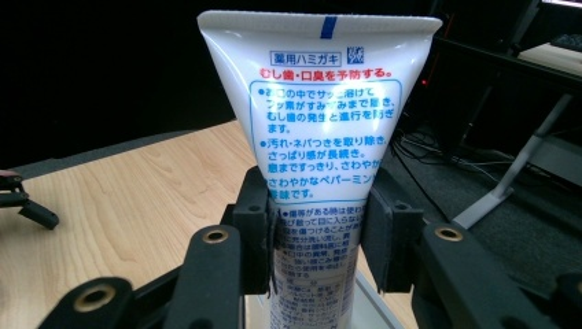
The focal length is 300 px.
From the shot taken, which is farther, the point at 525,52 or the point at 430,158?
the point at 430,158

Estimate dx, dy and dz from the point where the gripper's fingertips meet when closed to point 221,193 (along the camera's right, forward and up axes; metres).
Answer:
(-0.109, 0.327, -0.034)

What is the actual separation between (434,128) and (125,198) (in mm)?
1960

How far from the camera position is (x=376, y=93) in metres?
0.078

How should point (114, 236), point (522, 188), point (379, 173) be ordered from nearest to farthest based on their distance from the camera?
point (379, 173) < point (114, 236) < point (522, 188)

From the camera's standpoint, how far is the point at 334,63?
0.075 metres

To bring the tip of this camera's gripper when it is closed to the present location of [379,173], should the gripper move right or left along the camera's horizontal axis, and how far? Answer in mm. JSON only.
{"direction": "right", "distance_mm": 19}

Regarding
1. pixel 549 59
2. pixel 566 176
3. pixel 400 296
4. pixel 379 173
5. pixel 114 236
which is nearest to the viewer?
pixel 379 173

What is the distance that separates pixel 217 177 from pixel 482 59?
84.2 cm

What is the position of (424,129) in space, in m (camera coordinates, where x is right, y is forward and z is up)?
(0.926, 2.036, 0.246)

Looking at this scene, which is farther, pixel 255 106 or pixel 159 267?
pixel 159 267

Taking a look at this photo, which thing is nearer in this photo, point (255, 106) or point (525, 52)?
point (255, 106)

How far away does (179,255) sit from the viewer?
13.85 inches

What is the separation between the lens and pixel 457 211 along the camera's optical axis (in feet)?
4.718

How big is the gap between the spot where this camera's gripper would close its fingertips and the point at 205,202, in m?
0.340

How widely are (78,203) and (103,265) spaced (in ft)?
0.386

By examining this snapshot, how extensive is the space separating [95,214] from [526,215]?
1.787 m

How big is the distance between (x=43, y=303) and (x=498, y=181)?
76.80 inches

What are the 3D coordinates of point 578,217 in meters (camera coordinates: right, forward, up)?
(1.448, 1.486, -0.261)

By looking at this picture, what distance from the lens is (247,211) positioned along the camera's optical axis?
2.87 inches

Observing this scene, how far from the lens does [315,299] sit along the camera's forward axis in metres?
0.093

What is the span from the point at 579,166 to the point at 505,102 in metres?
0.588

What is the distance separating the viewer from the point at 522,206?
1.508m

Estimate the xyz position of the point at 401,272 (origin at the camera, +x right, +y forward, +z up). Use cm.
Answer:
(2.9, 7.7, -2.8)

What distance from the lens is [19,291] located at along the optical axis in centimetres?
30.2

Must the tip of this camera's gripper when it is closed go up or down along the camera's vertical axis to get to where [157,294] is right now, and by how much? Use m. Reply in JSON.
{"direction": "down", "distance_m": 0.019}

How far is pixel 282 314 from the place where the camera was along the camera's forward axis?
0.099 metres
